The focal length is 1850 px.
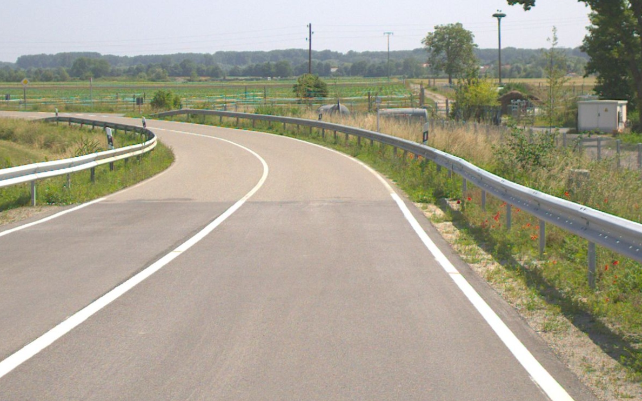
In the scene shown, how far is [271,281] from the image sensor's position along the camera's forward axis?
1784 centimetres

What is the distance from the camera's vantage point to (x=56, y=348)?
12.4 metres

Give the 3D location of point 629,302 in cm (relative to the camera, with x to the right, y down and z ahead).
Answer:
(270, 89, 1634)

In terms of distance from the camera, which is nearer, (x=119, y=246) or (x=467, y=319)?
(x=467, y=319)

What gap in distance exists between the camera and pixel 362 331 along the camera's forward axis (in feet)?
44.9

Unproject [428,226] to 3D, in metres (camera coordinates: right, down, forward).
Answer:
(1.57, 0.37, 27.18)

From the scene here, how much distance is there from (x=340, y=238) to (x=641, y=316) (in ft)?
32.5

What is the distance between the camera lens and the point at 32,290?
16.8m

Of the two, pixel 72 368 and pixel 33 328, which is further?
pixel 33 328

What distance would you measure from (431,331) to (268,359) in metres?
2.16

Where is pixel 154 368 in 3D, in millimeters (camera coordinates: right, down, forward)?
(-1039, 1037, 11543)

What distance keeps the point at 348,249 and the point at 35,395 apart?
12309 mm

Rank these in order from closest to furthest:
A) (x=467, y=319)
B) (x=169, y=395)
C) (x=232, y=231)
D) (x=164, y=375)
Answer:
(x=169, y=395), (x=164, y=375), (x=467, y=319), (x=232, y=231)

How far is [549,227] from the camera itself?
23.5 meters

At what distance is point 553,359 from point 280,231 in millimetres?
13473

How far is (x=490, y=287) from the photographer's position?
17.7 m

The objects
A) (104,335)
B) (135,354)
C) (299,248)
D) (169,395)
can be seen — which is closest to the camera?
(169,395)

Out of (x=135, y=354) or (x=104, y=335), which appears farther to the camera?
(x=104, y=335)

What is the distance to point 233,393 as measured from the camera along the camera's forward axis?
10.5 m

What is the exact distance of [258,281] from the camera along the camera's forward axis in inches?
702

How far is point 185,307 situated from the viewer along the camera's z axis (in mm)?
15326

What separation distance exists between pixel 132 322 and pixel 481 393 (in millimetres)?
4096

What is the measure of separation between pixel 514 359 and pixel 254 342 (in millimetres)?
1832
